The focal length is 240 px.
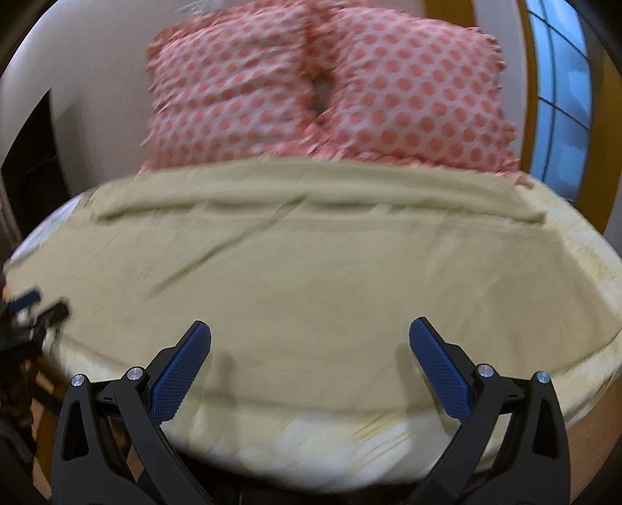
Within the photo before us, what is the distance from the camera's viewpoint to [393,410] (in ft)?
0.314

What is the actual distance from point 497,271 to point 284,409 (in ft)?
0.650

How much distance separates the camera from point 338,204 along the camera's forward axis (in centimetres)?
24.6

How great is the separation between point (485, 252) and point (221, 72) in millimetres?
559

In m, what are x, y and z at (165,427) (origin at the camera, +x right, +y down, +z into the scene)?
(-0.081, 0.097, 0.087)

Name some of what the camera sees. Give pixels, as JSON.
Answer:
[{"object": "window", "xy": [560, 101]}]

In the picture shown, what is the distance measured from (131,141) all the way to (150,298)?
0.731 m

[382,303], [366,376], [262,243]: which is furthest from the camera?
[262,243]

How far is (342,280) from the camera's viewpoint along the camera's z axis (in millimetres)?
175

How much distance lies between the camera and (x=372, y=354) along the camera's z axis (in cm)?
12.6

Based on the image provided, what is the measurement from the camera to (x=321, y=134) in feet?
1.449

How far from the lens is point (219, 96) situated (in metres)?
0.394

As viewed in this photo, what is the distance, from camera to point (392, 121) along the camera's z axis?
367 millimetres

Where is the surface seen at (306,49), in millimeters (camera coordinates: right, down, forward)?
(-8, -430, 369)

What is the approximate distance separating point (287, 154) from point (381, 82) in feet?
0.755

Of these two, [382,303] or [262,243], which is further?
[262,243]

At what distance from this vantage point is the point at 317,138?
435 millimetres

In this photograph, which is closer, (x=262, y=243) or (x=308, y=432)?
(x=308, y=432)
